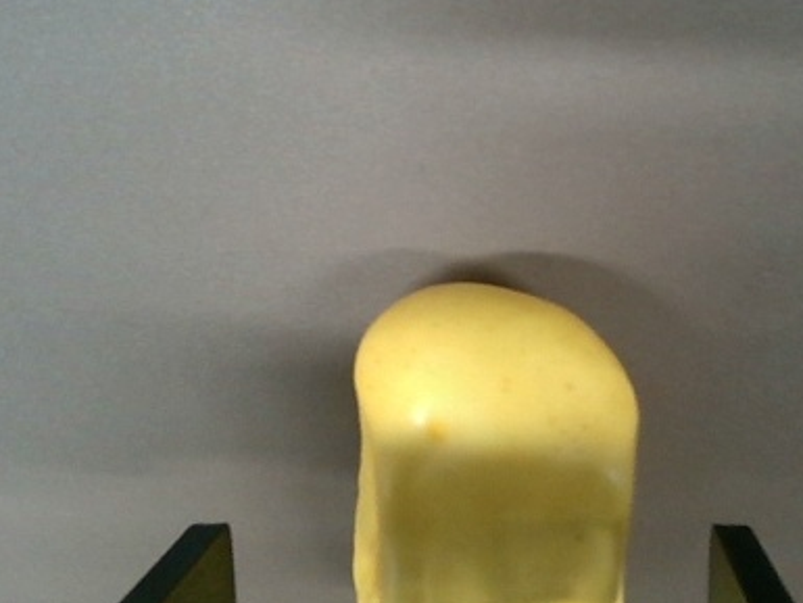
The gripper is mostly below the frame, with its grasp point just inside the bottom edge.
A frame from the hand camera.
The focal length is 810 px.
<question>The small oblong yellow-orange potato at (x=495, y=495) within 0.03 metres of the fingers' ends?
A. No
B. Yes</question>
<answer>A. No</answer>
